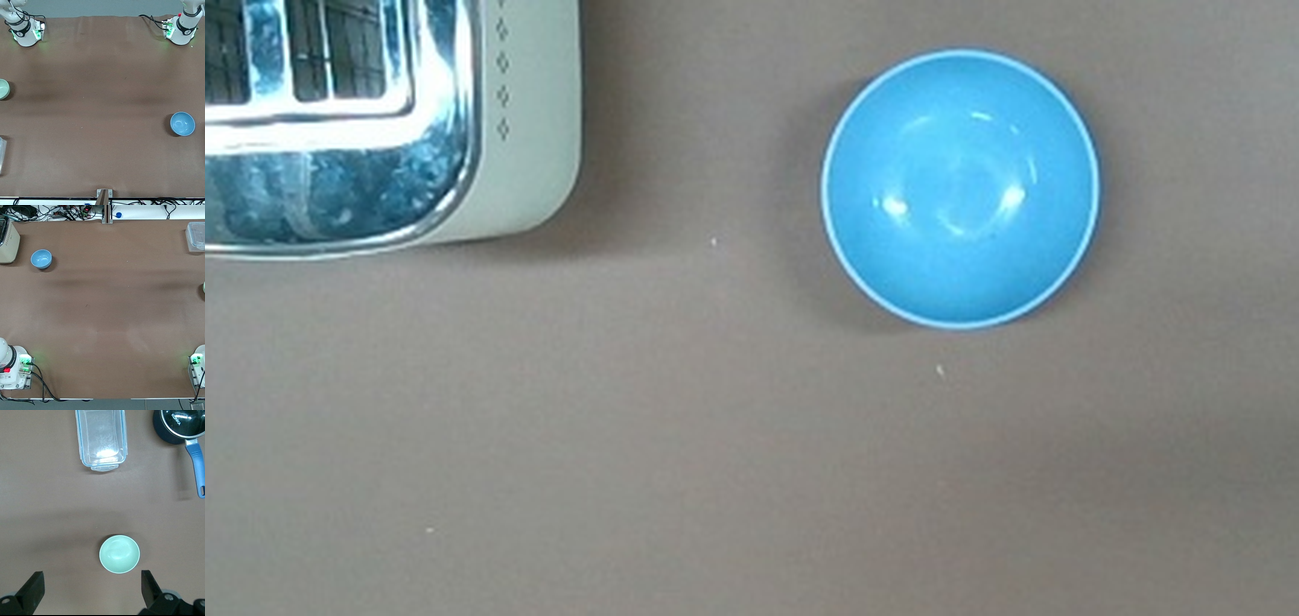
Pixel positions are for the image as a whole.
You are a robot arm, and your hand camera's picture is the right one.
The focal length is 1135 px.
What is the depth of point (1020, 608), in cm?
63.7
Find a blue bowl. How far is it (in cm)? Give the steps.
Position in the image: (955, 185)
Endpoints: (821, 190), (1099, 190)
Apparent size = 1099 − 821 = 278 px
Physical size ≈ 14.1 cm
Depth = focal length × physical size / apparent size = 1135 × 14.1 / 278 = 57.6 cm
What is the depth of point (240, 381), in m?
0.619
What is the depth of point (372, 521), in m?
0.629
